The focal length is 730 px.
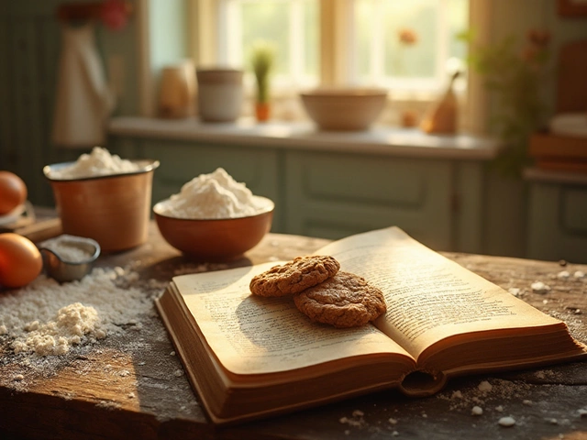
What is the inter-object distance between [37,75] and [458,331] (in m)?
2.88

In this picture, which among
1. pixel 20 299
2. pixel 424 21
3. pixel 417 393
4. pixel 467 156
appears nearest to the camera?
pixel 417 393

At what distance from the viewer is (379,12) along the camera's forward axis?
2.82 metres

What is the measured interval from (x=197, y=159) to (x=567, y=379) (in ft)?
6.82

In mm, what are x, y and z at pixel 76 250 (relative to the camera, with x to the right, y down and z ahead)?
(-378, 54, 1268)

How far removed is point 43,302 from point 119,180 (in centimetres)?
33

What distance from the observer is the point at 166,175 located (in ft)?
9.38

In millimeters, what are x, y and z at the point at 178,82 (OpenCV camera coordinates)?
(-471, -561, 2973)

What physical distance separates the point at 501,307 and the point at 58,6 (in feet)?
8.98

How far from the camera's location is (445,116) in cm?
248

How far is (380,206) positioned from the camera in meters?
2.44

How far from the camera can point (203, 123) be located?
286cm

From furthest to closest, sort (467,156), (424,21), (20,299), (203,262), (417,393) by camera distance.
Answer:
(424,21), (467,156), (203,262), (20,299), (417,393)

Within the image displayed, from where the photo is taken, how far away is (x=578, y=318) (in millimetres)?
1027

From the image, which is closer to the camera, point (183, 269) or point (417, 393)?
point (417, 393)

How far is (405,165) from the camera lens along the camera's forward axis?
236 cm

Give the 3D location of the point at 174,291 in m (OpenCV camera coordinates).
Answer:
(-0.17, 0.10, 1.06)

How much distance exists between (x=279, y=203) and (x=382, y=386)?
183 centimetres

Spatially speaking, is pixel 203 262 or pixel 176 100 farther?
pixel 176 100

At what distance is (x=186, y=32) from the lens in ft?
10.5

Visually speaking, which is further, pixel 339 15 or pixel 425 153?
pixel 339 15

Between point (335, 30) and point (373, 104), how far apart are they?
0.48 metres

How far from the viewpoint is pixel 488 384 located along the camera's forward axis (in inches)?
32.9
